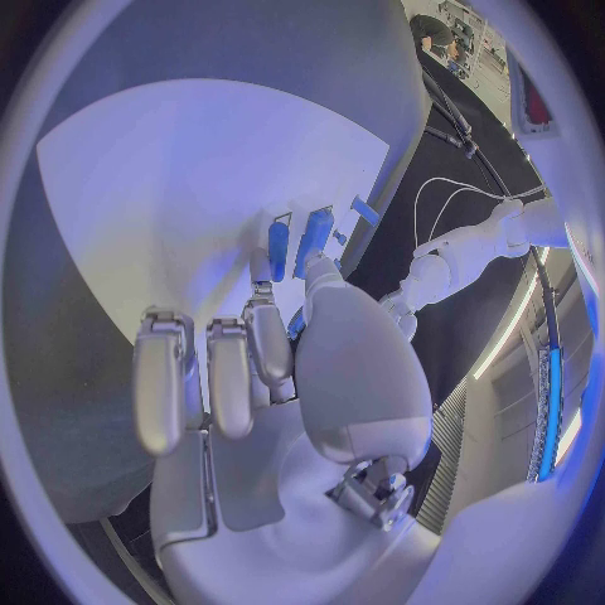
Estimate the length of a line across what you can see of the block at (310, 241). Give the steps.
Actual size ≈ 2.3 cm
Edge pixels: (301, 238), (324, 246)
Size in the image = √((324 − 301)² + (246 − 238)²) = 24 px
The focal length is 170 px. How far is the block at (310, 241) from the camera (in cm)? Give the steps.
Distance = focal length × actual size / size in the image = 170 × 2.3 / 24 = 16.3 cm
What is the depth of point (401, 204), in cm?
57.8
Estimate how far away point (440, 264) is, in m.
0.28
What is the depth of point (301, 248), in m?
0.16
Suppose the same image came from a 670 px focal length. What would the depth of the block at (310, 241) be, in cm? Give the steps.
Distance = focal length × actual size / size in the image = 670 × 2.3 / 24 = 64.2 cm
